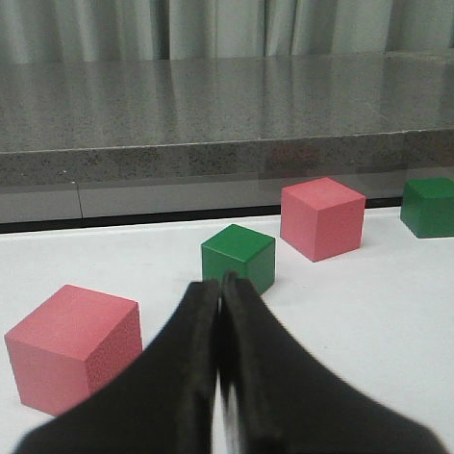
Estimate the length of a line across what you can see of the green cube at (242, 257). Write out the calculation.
True size ≈ 6.8 cm
Endpoints: (201, 246), (274, 266)
Size in the image = √((274 − 201)² + (266 − 246)²) = 76 px
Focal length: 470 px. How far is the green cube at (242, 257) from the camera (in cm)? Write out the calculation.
Distance = focal length × true size / size in the image = 470 × 6.8 / 76 = 42.1 cm
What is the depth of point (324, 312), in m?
0.399
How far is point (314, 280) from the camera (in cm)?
44.0
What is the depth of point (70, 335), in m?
0.297
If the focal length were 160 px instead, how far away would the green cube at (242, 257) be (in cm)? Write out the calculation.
Distance = focal length × true size / size in the image = 160 × 6.8 / 76 = 14.3 cm
